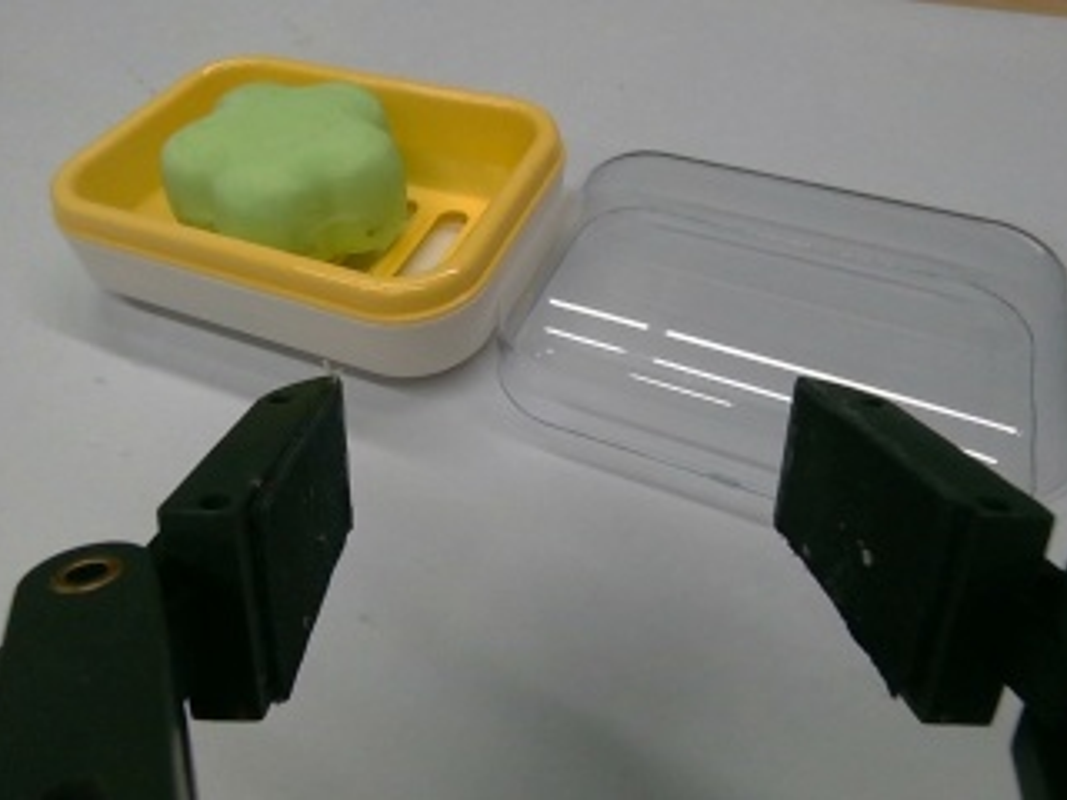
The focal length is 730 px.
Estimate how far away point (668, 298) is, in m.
0.208
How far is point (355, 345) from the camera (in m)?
0.177
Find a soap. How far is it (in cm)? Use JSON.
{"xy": [291, 165], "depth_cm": 18.2}
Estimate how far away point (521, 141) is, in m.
0.214
